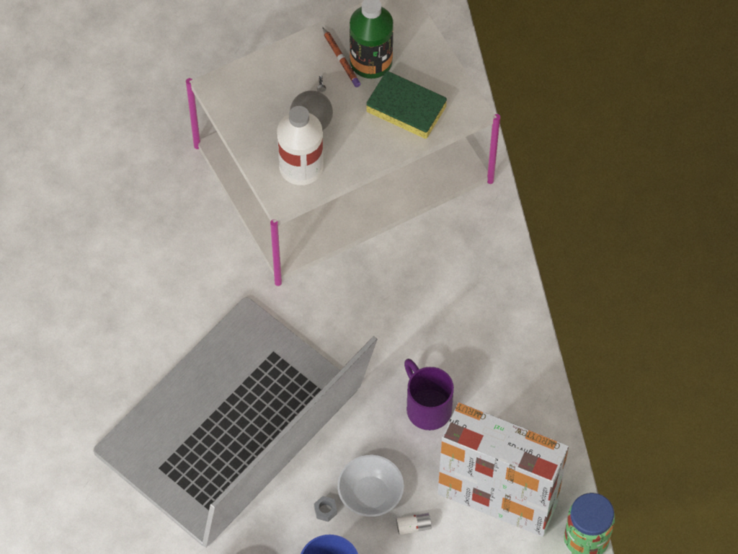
Prompt: I'd like to know the distance between the battery at column 414, row 523 and the sponge at column 406, row 104. In feet, please. No need to be exact. Format: JSON
Response: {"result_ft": 2}

Prompt: Tell me how far into the scene the laptop at column 228, row 419 sits, measured from the camera. In feet, please. No need to be exact. Format: JSON
Response: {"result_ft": 12}

Prompt: Say the depth of the nut at column 325, row 515. In feet, please. No need to be exact. Format: JSON
Response: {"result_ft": 12}

Prompt: depth from camera for the sponge at column 406, row 104
In feet, please. No need to be exact. Format: JSON
Response: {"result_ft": 12}

Prompt: How far into the scene is the battery at column 414, row 523, counting from the camera, in feet? No need to be exact. Format: JSON
Response: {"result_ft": 12}

Prompt: I'd like to know the distance between the surface at column 701, row 402 and the laptop at column 228, row 419. In feet, please. No need to be exact. Format: JSON
Response: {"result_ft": 4}

Prompt: What's the distance between the nut at column 325, row 515 and the surface at column 190, row 362, in feet? No need to be exact. Format: JSON
Response: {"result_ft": 1}

Prompt: Give me the depth of the surface at column 591, row 447. In feet, please. No need to be exact. Format: JSON
Response: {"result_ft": 15}

